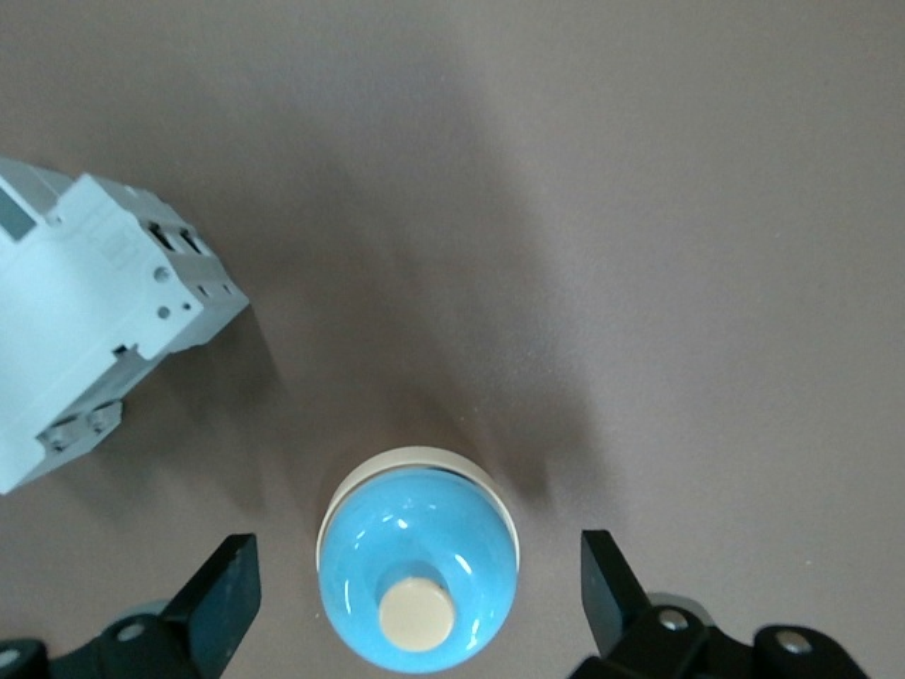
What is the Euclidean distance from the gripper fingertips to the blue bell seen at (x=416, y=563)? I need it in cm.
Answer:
1.9
